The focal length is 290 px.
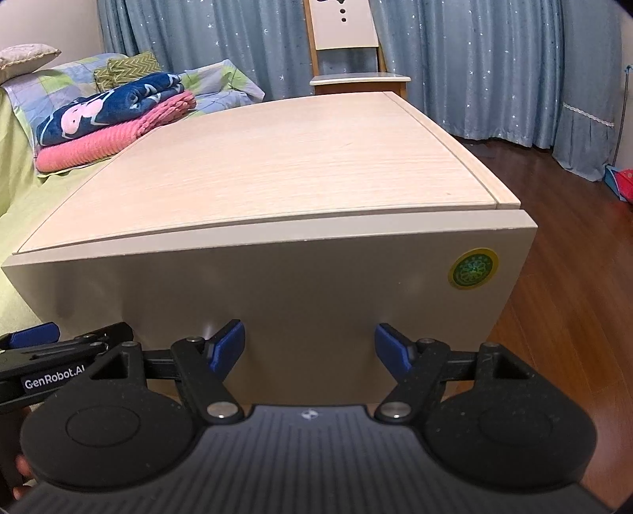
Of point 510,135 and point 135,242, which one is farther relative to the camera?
point 510,135

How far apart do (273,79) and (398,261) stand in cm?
153.4

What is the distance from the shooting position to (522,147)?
54.54 inches

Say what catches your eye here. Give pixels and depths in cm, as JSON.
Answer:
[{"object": "round green sticker", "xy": [473, 269], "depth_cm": 12.0}]

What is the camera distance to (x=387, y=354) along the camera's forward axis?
0.11 metres

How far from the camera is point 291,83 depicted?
1355 millimetres

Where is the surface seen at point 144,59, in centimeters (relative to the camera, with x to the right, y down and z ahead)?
(-78.9, -95.1, 101.2)

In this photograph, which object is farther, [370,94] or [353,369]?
[370,94]

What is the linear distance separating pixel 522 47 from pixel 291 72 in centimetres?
126.1

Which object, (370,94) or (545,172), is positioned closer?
(370,94)

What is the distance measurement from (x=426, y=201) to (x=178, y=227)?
12.0 cm

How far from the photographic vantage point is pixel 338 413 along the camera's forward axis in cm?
5.7

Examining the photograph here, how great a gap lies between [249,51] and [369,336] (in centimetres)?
163.4

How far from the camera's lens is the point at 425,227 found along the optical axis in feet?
0.37

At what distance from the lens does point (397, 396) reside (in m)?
0.06

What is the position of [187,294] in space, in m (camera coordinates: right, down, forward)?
(-0.060, 0.017, 0.136)

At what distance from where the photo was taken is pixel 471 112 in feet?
4.22

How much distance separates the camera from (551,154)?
1317 mm
